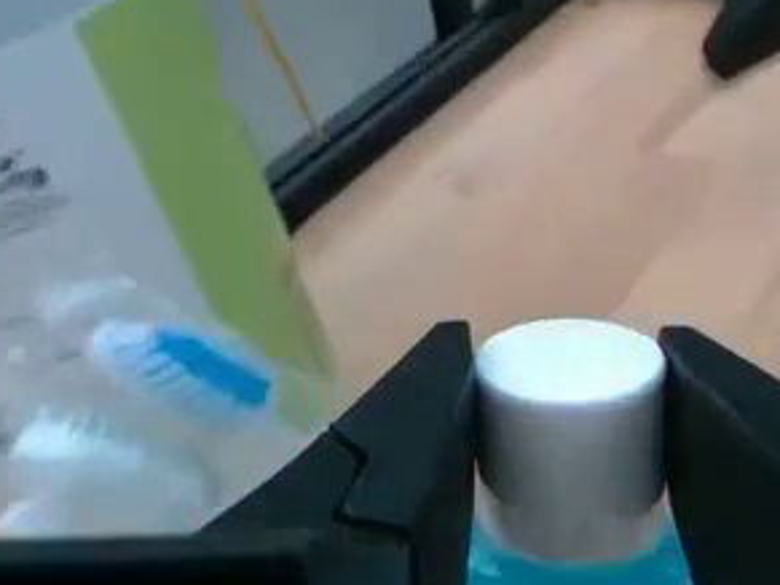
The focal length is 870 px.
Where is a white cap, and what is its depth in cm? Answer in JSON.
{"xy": [572, 371], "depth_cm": 9.5}
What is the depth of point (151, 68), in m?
0.207
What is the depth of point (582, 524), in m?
0.093
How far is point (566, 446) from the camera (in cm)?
9.1
